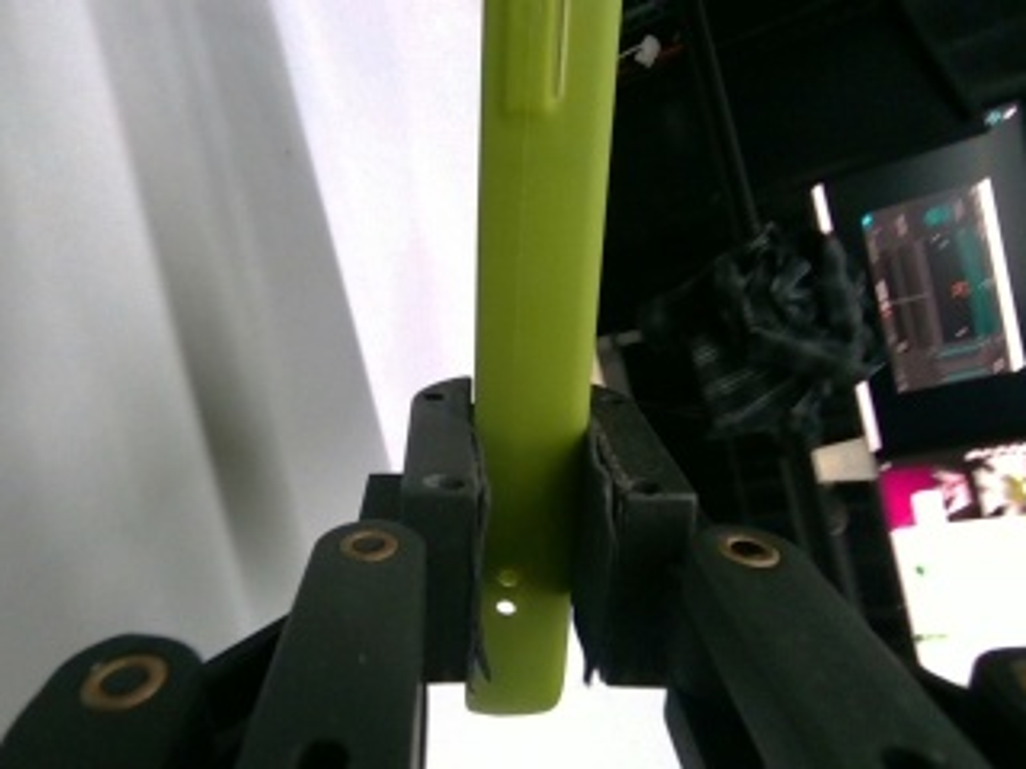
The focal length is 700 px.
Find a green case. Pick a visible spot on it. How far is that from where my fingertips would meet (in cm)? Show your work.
Where the fingertips would meet: pixel (503, 425), depth ≈ 11.2 cm
Green case: pixel (549, 40), depth ≈ 7.5 cm
Ahead = object depth − fingertip depth = 7.5 − 11.2 = -3.7 cm
Right of the fingertips ≈ 0.2 cm
Down from the fingertips ≈ -4.4 cm
Total distance = √(ahead² + right² + down²) = √((-3.7)² + 0.2² + (-4.4)²) = 5.8 cm
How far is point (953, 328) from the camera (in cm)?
142.9
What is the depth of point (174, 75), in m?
0.168
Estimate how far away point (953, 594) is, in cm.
166.8
